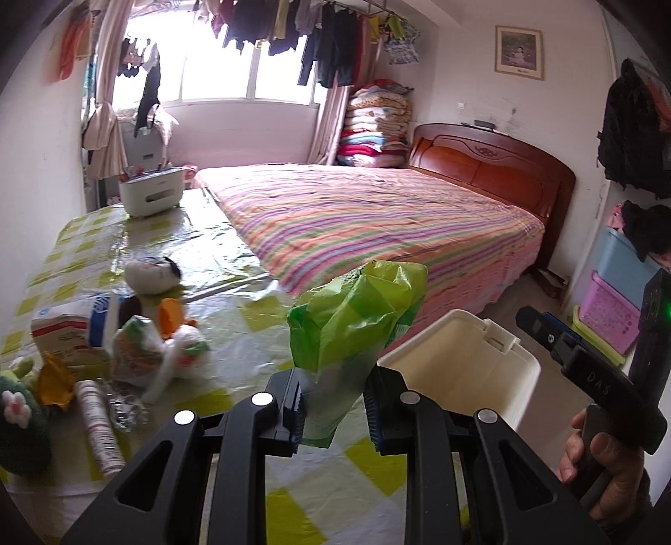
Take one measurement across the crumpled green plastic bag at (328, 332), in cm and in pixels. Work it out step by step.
True size ≈ 3.4 cm
Edge pixels: (291, 307), (375, 363)
Size in pixels = √((375 − 291)² + (363 − 307)²) = 101 px
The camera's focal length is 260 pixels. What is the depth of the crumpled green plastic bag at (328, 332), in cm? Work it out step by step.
Distance from the camera = focal length × true size ÷ size in pixels = 260 × 3.4 ÷ 101 = 8.8 cm
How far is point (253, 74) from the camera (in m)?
1.955
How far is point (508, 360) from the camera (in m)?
0.307
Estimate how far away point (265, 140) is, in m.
2.458
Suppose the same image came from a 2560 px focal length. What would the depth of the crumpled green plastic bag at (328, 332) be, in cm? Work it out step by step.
Distance from the camera = focal length × true size ÷ size in pixels = 2560 × 3.4 ÷ 101 = 86.2 cm
